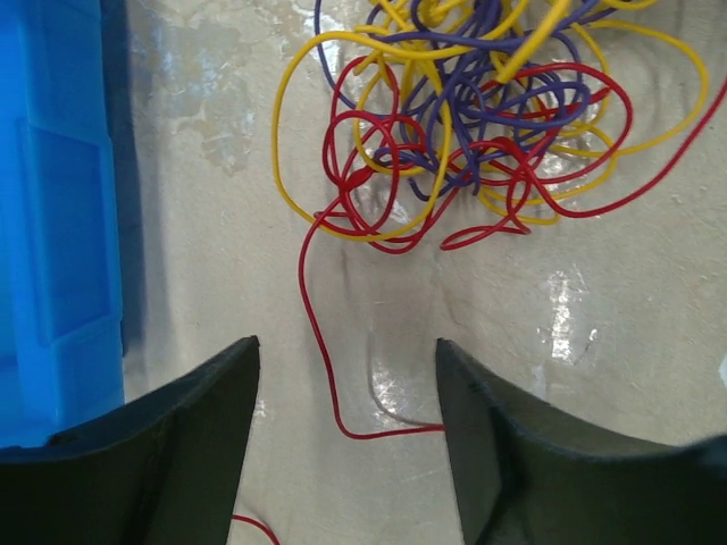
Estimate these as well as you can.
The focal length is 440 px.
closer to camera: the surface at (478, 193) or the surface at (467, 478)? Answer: The surface at (467, 478).
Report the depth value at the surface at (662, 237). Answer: I'd estimate 158 mm.
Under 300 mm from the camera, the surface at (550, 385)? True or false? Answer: True
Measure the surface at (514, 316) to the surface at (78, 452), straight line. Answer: About 148 mm.
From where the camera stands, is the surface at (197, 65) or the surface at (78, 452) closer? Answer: Pretty sure it's the surface at (78, 452).
